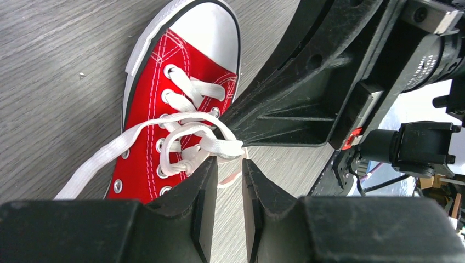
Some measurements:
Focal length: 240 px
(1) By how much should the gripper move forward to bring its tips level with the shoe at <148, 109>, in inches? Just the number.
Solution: 0.9
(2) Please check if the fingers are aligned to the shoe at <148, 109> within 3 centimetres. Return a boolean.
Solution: False
